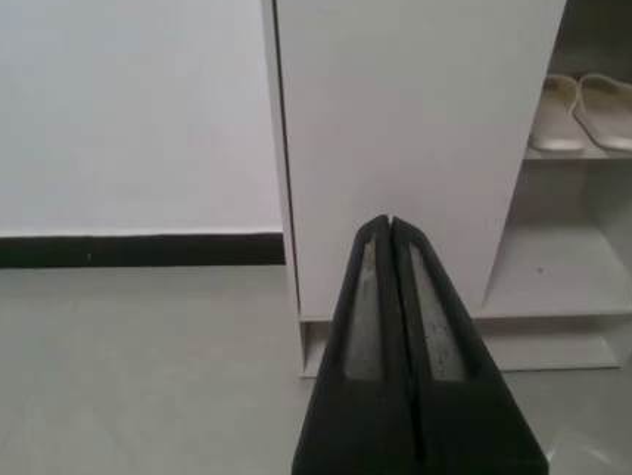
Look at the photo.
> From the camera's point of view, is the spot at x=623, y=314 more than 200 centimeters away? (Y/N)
N
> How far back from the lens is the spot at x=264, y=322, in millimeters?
I'd say 870 millimeters.
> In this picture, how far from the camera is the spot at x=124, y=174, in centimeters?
I'd estimate 86.6 centimeters.
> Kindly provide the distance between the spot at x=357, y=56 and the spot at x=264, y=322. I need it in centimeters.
My estimate is 54.3 centimeters.
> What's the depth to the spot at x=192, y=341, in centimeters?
84.9 centimeters or so.
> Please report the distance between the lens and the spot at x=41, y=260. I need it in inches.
Estimated at 38.3 inches.
